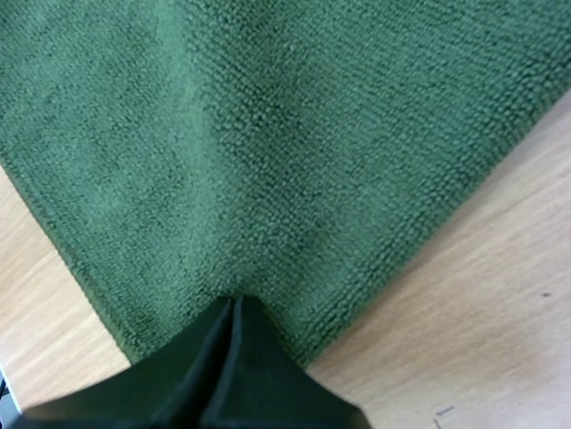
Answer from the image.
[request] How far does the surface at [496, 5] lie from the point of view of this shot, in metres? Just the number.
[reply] 0.093
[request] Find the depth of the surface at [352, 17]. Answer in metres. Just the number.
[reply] 0.105
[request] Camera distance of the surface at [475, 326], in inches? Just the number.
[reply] 4.1
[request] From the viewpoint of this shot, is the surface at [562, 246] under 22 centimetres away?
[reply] Yes
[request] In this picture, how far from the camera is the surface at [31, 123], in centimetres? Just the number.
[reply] 13.9
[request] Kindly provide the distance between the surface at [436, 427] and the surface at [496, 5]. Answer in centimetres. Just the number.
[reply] 11.2
